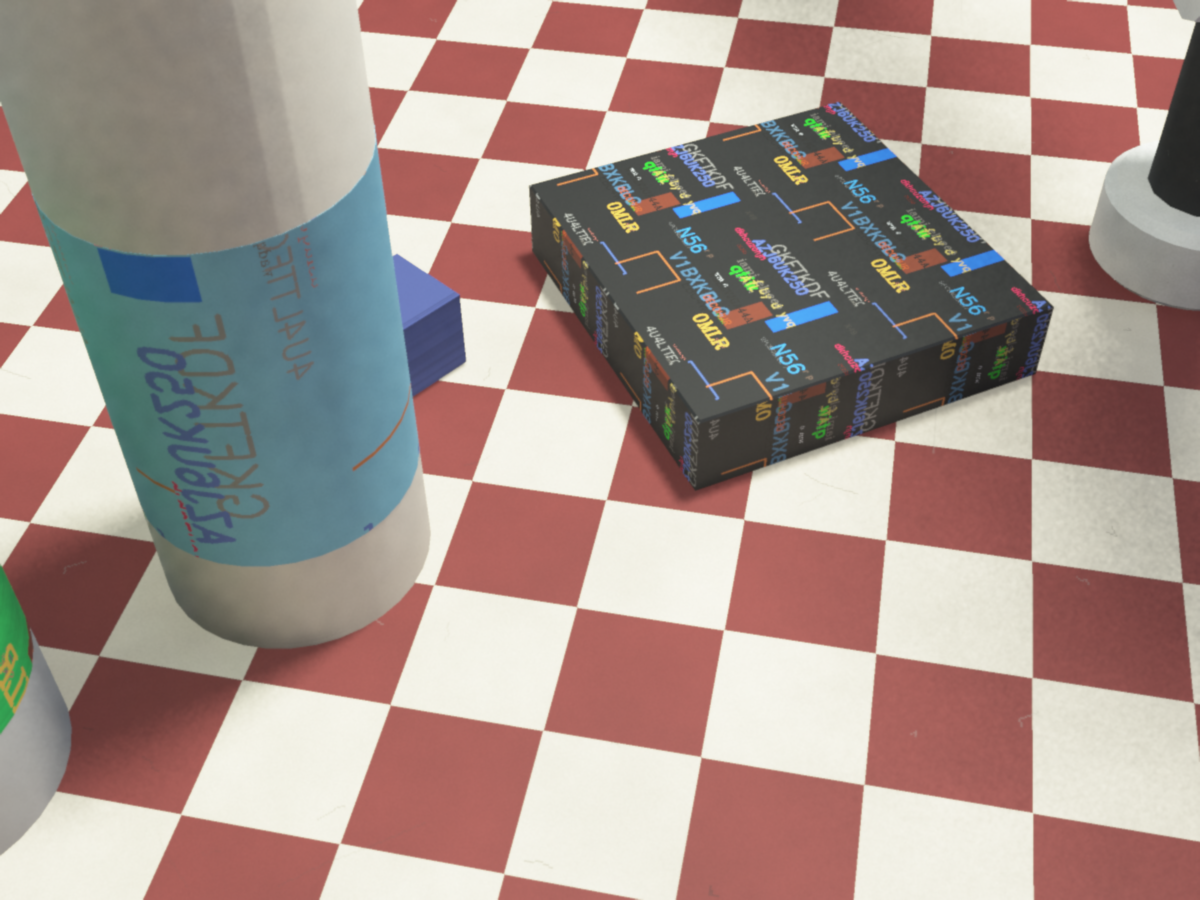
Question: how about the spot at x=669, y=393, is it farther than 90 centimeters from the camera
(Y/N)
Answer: N

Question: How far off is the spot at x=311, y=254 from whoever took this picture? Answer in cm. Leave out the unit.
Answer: 36.3

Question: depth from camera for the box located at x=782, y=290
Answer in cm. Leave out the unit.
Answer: 52.6

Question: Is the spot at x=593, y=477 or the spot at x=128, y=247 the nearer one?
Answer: spot at x=128, y=247

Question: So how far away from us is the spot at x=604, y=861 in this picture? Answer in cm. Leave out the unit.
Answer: 40.6

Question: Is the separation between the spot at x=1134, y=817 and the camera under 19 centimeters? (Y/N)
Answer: N

